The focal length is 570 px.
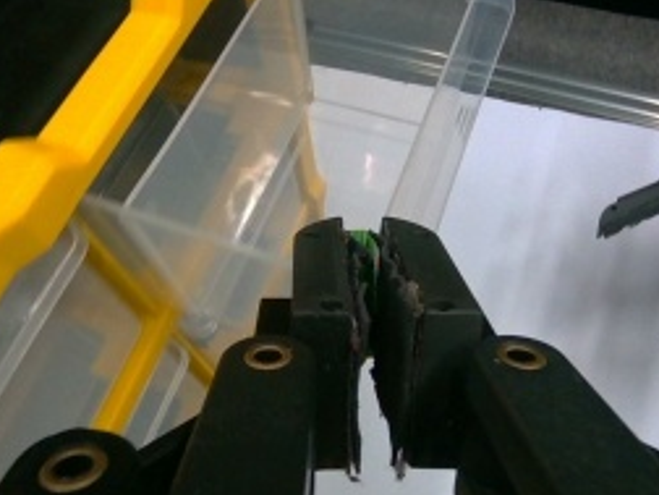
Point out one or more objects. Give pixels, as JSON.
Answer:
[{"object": "open drawer", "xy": [370, 92]}]

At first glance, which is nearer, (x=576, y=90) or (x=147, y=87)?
(x=147, y=87)

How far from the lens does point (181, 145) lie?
169 millimetres

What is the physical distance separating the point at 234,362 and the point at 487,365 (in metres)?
0.032

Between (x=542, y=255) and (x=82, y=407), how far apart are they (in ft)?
1.219

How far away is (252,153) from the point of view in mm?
223

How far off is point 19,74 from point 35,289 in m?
0.063

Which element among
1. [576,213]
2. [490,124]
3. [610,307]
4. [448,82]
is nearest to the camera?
[448,82]

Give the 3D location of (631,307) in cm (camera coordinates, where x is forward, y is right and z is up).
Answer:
(43.1, 22.5, -4.5)

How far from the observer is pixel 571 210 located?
1.556 ft

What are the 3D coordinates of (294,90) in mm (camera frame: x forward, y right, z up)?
(244, -15, 67)

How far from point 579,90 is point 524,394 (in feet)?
4.678

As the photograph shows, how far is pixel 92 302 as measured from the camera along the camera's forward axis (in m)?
0.182

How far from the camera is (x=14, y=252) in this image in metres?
0.130

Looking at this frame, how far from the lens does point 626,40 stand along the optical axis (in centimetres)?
136.5

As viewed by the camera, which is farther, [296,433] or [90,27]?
[90,27]

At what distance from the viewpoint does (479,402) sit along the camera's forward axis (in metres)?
0.071

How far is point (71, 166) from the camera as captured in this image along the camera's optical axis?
138 mm
